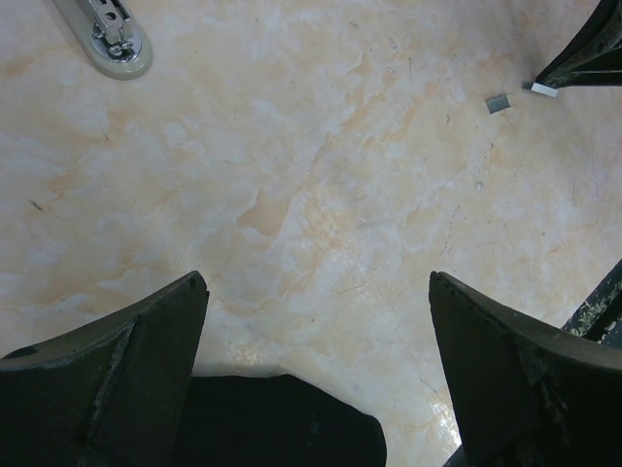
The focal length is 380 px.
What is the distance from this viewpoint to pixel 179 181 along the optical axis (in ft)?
0.808

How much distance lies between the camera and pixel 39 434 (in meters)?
0.064

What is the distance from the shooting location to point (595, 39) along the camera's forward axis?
313 mm

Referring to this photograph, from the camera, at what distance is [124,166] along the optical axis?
0.771 ft

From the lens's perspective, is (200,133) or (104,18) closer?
(104,18)

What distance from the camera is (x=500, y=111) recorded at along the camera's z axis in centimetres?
36.3

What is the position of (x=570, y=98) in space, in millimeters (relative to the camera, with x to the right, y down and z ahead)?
(274, -146, 405)

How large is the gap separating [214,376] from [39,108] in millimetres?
193

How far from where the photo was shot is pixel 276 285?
0.264 metres

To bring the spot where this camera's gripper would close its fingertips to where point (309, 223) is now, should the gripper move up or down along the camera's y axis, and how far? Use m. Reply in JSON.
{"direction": "up", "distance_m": 0.027}

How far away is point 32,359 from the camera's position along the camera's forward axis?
0.068 meters

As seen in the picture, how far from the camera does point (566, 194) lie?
387 millimetres

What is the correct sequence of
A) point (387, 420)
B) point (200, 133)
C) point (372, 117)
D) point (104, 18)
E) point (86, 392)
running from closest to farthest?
1. point (86, 392)
2. point (104, 18)
3. point (200, 133)
4. point (387, 420)
5. point (372, 117)

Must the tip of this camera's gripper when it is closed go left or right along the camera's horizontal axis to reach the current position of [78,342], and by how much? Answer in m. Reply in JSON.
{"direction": "left", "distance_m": 0.053}

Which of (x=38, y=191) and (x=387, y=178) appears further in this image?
(x=387, y=178)

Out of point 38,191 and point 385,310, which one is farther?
point 385,310

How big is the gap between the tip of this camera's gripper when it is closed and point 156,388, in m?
0.068

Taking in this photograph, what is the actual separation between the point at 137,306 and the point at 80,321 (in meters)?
0.143

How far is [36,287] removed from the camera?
0.211 metres

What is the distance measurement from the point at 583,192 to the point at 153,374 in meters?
0.449

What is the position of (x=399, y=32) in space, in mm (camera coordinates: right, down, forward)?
(73, -175, 327)

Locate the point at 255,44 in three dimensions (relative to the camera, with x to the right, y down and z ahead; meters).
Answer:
(-0.044, -0.138, 0.275)

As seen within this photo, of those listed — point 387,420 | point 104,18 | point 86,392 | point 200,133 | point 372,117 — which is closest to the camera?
point 86,392

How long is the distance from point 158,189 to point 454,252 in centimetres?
23.8

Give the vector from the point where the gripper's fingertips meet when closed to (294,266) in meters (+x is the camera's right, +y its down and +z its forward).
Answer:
(-0.016, 0.003, 0.121)

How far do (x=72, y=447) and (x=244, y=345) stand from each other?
18.3cm

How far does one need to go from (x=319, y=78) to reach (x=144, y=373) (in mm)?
254
